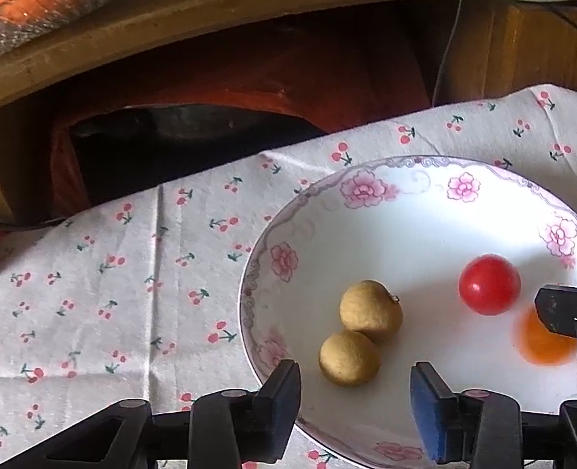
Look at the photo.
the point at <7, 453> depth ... 8.1 inches
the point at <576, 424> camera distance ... 2.9 inches
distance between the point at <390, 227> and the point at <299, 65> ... 6.8 inches
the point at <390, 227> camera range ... 10.3 inches
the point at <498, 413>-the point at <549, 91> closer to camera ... The point at <498, 413>
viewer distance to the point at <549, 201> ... 8.9 inches
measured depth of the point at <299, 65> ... 14.2 inches
